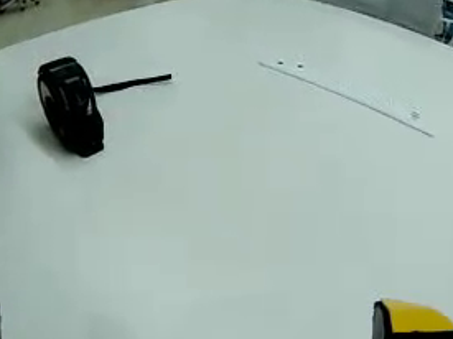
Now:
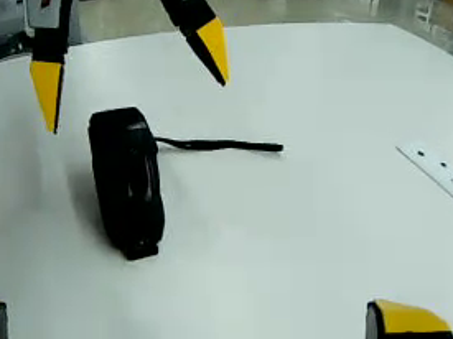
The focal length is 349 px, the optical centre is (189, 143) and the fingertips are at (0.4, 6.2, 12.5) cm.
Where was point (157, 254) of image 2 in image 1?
[103, 149]
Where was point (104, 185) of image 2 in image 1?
[54, 114]
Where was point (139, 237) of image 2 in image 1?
[89, 140]
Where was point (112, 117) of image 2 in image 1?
[55, 66]
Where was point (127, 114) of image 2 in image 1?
[66, 62]
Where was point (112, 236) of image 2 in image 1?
[68, 147]
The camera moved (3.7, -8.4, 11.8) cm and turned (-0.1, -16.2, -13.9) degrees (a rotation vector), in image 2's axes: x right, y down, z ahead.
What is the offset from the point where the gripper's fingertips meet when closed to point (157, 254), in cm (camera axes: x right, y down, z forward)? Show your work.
In image 1: (103, 149)
Lens distortion: small
With the camera's turn undone = (103, 149) rotated by (0.1, 16.2, 13.9) degrees = (204, 140)
Disparity in y = 140 − 254 = -114 px
Pixels from centre = 140 − 143 = -3 px
Depth = (focal length × move down − pixels from centre × move ahead) ÷ disparity = (349 × (-8.4) − (-3) × 11.8) ÷ (-114) = (-2931.6 − (-35.4)) ÷ (-114) = -2896.2 ÷ (-114) = 25.4 cm
Right of the camera ≈ -2.4 cm
Down from the camera ≈ 8.4 cm
Offset = (right, down, depth) − fingertips = (-2.4, 8.4, 25.4) − (0.4, 6.2, 12.5) = (-2.8, 2.2, 12.9) cm
If I closed now, would that point be between the fingertips? no
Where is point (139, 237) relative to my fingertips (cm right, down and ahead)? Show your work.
In image 1: (89, 140)
Lens distortion: small
With the camera's turn undone = (89, 140) rotated by (0.1, 16.2, 13.9) degrees = (193, 128)
Disparity in y = 128 − 237 = -109 px
Pixels from centre = 128 − 143 = -15 px
Depth = (focal length × move down − pixels from centre × move ahead) ÷ disparity = (349 × (-8.4) − (-15) × 11.8) ÷ (-109) = (-2931.6 − (-177)) ÷ (-109) = -2754.6 ÷ (-109) = 25.3 cm
Right of the camera ≈ -3.7 cm
Down from the camera ≈ 7.0 cm
Offset = (right, down, depth) − fingertips = (-3.7, 7.0, 25.3) − (0.4, 6.2, 12.5) = (-4.1, 0.8, 12.8) cm
If I closed now, would that point be between the fingertips? no
